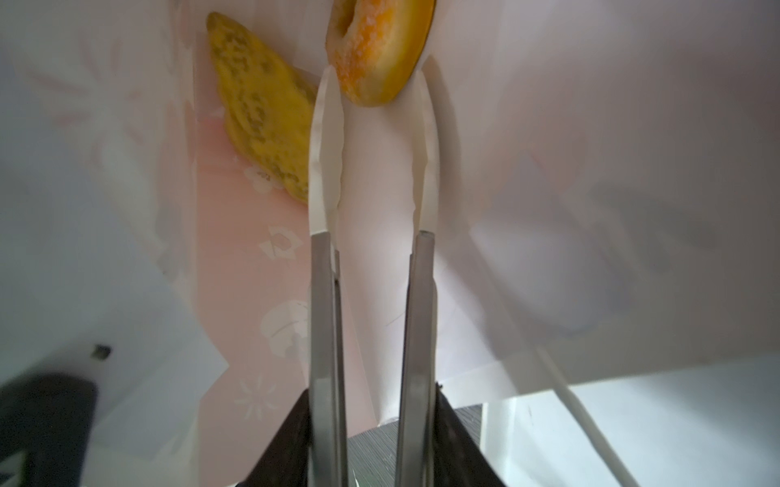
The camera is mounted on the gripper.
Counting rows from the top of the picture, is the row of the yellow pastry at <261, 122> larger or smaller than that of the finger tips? smaller
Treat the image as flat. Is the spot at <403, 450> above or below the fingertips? below
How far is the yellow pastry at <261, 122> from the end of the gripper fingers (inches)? 6.9 inches
